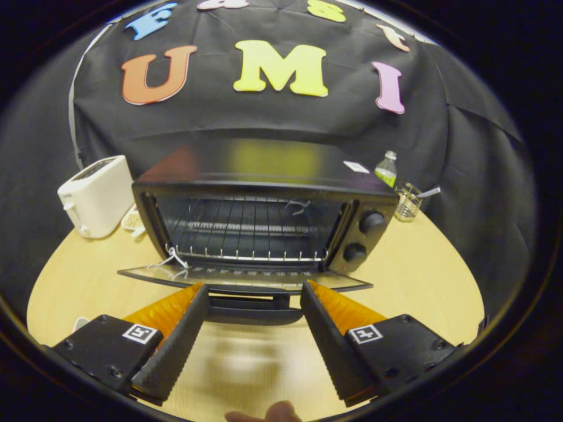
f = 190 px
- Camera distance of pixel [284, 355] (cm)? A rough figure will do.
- Approximately 18 cm.
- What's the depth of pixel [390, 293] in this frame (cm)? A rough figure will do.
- Approximately 28 cm.
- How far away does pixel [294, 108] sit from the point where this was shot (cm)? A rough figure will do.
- Approximately 58 cm.
